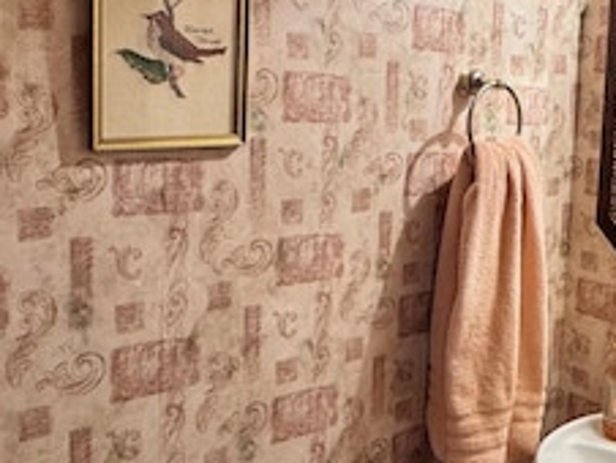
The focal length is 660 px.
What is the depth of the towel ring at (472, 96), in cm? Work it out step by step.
Edges: (474, 70), (474, 145)
Real size: about 15.7 cm
Apparent size = 145 - 70 = 75 px
Depth = focal length * real size / apparent size = 660 * 15.7 / 75 = 138.2 cm
